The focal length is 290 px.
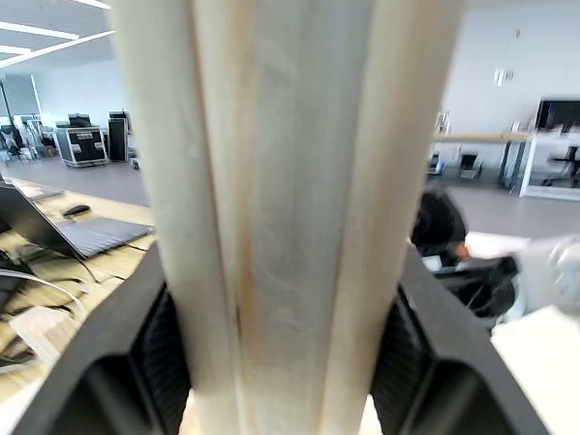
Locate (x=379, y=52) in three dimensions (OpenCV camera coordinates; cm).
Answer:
(1.3, -2.3, 4.2)

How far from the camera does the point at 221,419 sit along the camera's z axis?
77 millimetres

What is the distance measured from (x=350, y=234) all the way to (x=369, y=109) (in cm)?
2.1

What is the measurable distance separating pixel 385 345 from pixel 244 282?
3.3cm

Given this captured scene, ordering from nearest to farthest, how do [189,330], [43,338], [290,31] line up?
1. [290,31]
2. [189,330]
3. [43,338]

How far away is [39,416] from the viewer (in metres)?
0.040

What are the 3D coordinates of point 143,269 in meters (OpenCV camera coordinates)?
(-0.034, 0.012, 0.067)

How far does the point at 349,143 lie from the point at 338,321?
0.119 ft

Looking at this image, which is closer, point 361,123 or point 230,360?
point 361,123

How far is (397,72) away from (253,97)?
0.85 inches

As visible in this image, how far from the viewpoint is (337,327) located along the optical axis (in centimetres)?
6.2

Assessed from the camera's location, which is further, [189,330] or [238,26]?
[189,330]

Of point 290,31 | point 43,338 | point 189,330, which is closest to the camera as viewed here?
point 290,31

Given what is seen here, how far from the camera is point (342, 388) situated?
71 millimetres

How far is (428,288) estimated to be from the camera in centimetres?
6.3

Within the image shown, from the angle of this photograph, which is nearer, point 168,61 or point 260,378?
point 168,61

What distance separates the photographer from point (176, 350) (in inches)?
2.49

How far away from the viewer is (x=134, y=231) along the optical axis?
3.137 ft

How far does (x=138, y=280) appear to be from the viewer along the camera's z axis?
0.063 m

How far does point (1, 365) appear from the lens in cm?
42.8

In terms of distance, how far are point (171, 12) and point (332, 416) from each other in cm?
9.1

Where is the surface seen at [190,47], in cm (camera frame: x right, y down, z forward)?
(-1.5, -2.5, 4.3)

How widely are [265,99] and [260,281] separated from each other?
0.033m
